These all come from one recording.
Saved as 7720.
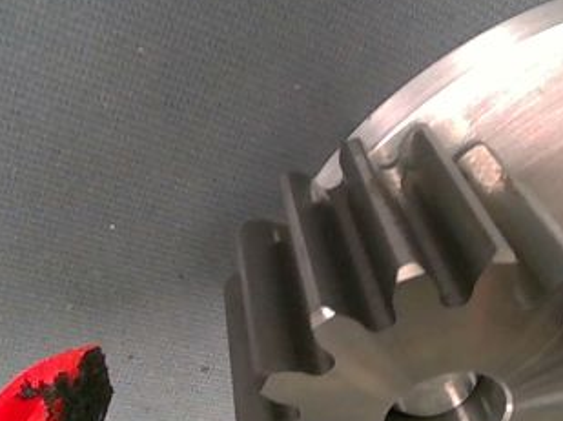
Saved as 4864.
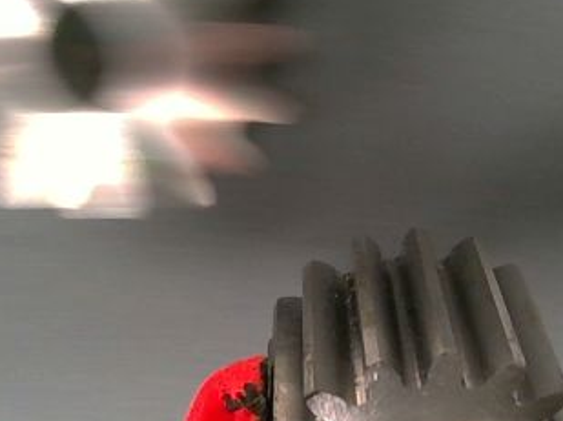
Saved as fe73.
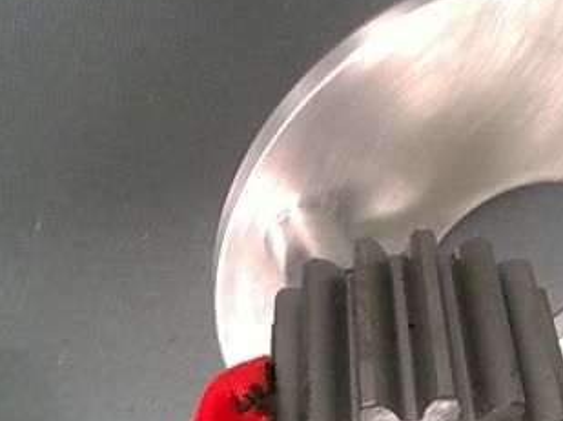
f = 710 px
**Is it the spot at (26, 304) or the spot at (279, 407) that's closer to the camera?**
the spot at (279, 407)

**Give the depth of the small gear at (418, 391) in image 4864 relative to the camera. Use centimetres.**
approximately 8.1 cm

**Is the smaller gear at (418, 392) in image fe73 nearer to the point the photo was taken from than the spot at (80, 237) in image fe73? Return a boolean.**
true

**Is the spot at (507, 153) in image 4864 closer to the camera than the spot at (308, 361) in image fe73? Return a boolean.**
false

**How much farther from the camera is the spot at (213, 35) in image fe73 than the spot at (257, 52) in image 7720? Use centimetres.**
2.9 cm

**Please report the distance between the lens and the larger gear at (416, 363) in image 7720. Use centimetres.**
approximately 7.7 cm

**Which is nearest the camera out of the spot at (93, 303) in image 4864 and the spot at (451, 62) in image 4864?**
the spot at (451, 62) in image 4864

